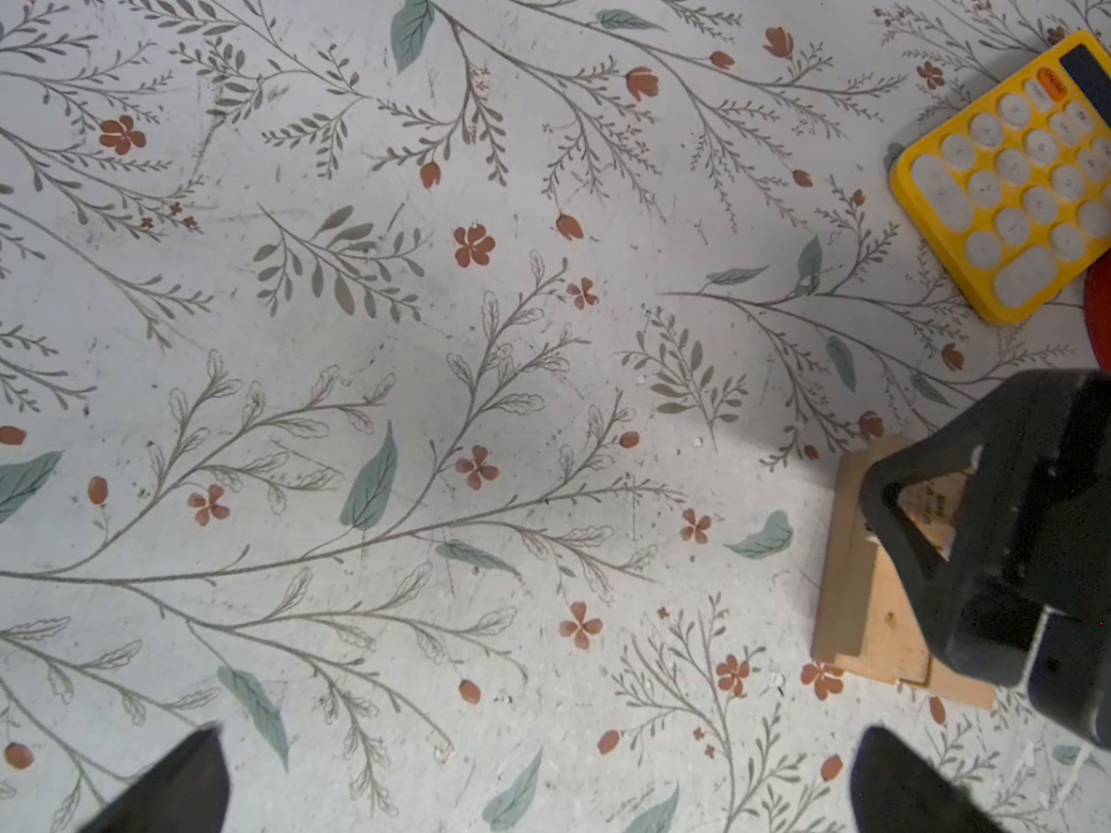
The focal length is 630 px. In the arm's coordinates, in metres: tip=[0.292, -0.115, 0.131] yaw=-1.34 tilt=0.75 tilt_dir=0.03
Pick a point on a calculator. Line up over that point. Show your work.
Calculator: pixel (1034, 180)
Spot straight below the gripper: (460, 672)
Error right in the image ≈ 0.254 m
Error up in the image ≈ 0.193 m
Image right, in the arm's axes = (cos(yaw), sin(yaw)) = (cos(-1.34), sin(-1.34)) = (0.229, -0.973)
Image up, in the arm's axes = (-sin(yaw), cos(yaw)) = (0.973, 0.229)
Move = error right * image right + error up * image up = 0.254 * (0.229, -0.973) + 0.193 * (0.973, 0.229) = (0.246, -0.203) m
Target = tip + move = (0.292, -0.115) + (0.246, -0.203) = (0.538, -0.318) m
Distance to move = sqrt(0.246^2 + (-0.203)^2) = 0.319 m
Already lined up (within 0.02 m)? 0.319 >= 0.02, so no
